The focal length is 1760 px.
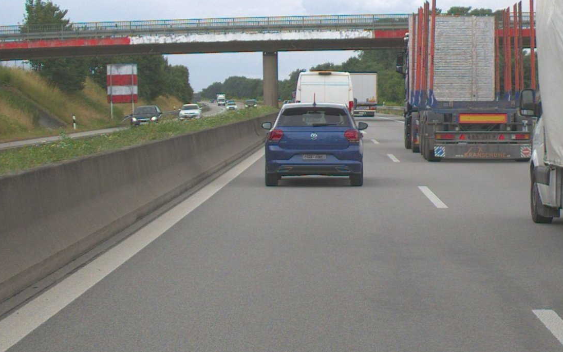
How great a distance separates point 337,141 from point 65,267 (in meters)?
13.6

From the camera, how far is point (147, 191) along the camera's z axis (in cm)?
2253

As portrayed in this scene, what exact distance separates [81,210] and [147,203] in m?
4.28

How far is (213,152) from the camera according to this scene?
3434 cm

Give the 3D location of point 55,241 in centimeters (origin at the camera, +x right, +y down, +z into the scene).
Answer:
(-196, 57, 1542)

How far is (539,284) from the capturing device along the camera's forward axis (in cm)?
1447

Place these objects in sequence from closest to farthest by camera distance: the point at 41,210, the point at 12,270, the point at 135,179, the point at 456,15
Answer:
the point at 12,270 < the point at 41,210 < the point at 135,179 < the point at 456,15

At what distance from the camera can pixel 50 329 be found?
11.8m

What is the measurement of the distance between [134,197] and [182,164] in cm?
667

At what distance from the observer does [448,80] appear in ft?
133

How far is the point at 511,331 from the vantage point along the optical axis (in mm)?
11724

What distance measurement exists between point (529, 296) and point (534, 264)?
2.57 metres

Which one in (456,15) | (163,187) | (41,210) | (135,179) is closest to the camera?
(41,210)

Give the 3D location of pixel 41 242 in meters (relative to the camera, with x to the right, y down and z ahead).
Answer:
(-2.01, 0.55, 14.89)

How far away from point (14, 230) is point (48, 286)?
554 mm

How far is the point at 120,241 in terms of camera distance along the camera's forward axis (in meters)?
18.9

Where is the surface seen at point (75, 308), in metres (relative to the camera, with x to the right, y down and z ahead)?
(-1.51, 0.96, 12.99)

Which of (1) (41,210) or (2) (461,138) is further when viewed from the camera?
(2) (461,138)

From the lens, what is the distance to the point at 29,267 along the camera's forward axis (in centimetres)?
1393

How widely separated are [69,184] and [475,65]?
34274 millimetres

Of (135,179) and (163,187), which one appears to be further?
(163,187)

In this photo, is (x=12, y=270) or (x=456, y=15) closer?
(x=12, y=270)

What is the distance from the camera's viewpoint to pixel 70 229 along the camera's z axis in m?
16.5
